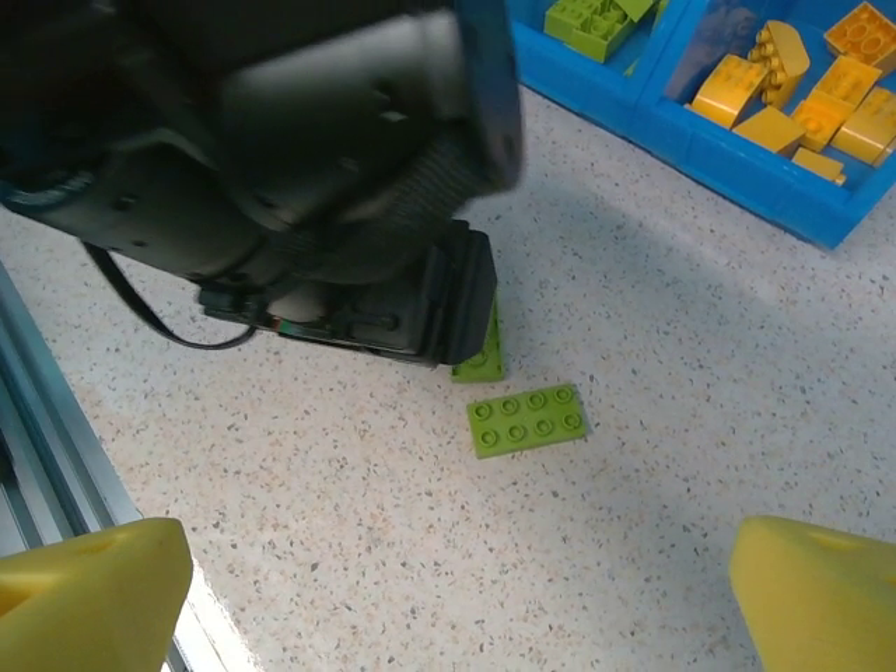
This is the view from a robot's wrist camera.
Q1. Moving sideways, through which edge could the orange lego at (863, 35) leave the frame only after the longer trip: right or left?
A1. left

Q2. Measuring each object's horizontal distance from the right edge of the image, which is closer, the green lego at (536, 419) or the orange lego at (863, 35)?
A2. the orange lego

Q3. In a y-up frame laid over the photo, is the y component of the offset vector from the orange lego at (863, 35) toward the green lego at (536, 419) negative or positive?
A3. negative

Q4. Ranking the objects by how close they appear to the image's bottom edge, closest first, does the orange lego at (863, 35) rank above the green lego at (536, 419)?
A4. no

